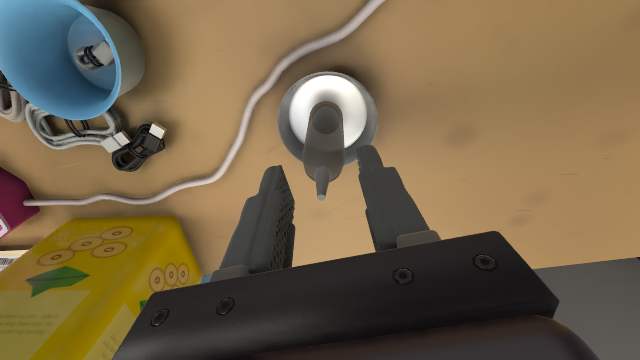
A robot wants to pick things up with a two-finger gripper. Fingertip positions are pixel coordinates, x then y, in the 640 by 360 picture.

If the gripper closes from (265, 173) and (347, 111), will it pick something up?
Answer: No

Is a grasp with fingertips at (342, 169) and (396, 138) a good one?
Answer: No

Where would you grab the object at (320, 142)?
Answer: [[280, 173], [367, 161]]

